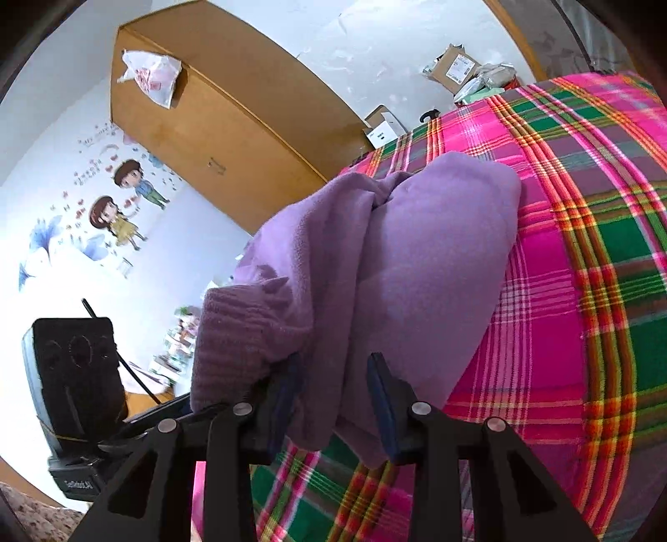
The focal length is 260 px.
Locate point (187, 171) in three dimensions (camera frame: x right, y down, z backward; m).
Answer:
(-0.852, -0.721, -1.227)

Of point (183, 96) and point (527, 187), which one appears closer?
point (527, 187)

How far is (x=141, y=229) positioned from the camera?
119.2cm

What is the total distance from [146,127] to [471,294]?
66.37 inches

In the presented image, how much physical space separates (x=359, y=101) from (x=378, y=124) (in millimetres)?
176

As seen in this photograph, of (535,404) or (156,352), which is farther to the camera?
(156,352)

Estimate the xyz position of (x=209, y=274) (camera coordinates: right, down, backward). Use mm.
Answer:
(-750, -118, -1462)

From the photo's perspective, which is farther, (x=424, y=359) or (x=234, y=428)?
(x=424, y=359)

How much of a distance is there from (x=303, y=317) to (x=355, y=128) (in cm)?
133.8

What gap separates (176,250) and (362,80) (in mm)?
1413

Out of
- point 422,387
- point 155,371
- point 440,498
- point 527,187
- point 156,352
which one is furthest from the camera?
point 156,352

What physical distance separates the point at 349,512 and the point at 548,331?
0.511 feet

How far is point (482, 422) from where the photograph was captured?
101 millimetres

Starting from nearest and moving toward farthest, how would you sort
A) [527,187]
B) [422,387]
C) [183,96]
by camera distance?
[422,387] < [527,187] < [183,96]

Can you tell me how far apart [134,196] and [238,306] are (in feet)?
5.507

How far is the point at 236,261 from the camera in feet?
5.168

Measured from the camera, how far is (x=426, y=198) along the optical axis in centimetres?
15.7

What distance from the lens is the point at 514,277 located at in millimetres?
132

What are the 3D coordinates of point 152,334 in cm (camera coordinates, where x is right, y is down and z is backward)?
(-103.6, 24.1, -121.5)

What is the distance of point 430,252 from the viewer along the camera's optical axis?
0.131 meters

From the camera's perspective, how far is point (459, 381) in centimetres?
12.6

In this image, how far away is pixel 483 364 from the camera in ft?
0.393

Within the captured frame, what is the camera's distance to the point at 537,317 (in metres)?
0.107
